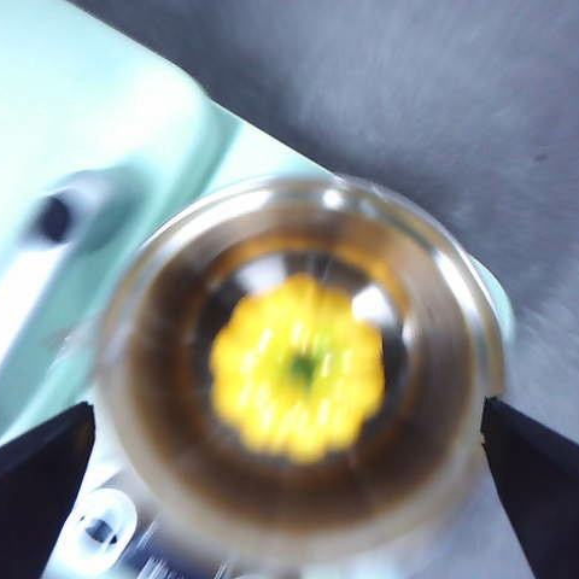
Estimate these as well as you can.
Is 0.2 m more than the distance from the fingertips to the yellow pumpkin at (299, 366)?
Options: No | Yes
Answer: Yes
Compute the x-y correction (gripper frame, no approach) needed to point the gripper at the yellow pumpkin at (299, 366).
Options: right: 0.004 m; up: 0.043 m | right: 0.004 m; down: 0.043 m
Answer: right: 0.004 m; down: 0.043 m
